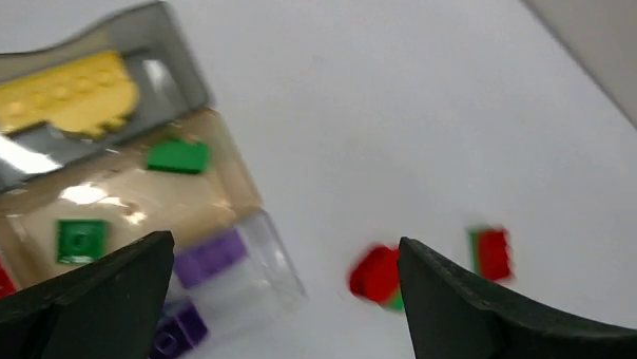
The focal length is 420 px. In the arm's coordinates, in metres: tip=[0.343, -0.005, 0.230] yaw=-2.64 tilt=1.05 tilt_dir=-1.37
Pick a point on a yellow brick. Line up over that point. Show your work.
Yellow brick: at (59, 99)
Where the gripper would land: (171, 238)
Gap right in the picture ~ -0.086 m
Gap up in the picture ~ 0.099 m
Picture right, in the arm's axes = (cos(yaw), sin(yaw)) = (cos(-2.64), sin(-2.64)) = (-0.877, -0.481)
Picture up, in the arm's axes = (-sin(yaw), cos(yaw)) = (0.481, -0.877)
Move = gap right * picture right + gap up * picture up = -0.086 * (-0.877, -0.481) + 0.099 * (0.481, -0.877) = (0.123, -0.045) m
Goal = tip + move = (0.343, -0.005) + (0.123, -0.045) = (0.466, -0.050) m
Length of the move = sqrt(0.123**2 + (-0.045)**2) = 0.131 m
Lined up before the move (within 0.02 m)? 0.131 >= 0.02, so no
